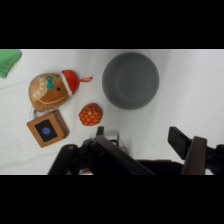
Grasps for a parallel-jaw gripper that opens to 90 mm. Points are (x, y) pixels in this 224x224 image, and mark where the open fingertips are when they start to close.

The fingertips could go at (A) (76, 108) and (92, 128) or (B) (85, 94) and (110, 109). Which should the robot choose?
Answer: A

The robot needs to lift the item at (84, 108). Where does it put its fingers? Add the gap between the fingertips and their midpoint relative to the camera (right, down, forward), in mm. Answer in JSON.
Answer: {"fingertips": [[78, 107], [103, 121]], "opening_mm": 88, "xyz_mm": [-65, 3, 374]}

